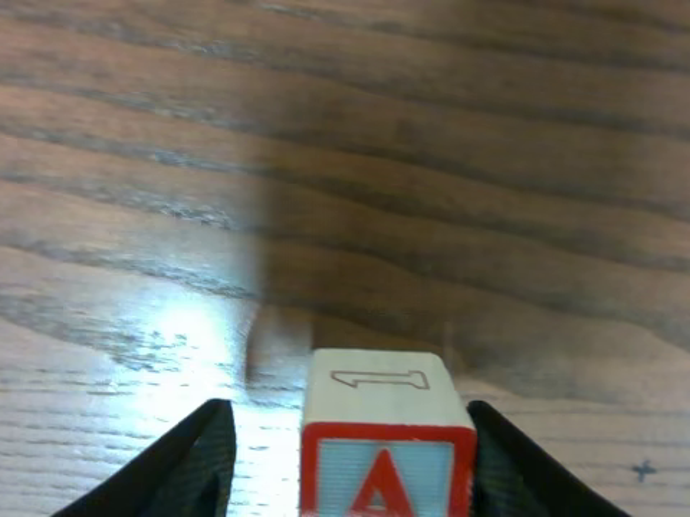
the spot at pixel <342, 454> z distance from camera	3.0 in.
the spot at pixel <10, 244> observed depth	3.9 in.
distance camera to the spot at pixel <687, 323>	4.2 in.
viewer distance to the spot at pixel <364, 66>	3.7 in.
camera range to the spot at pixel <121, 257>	3.9 in.
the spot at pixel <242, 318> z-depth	4.1 in.
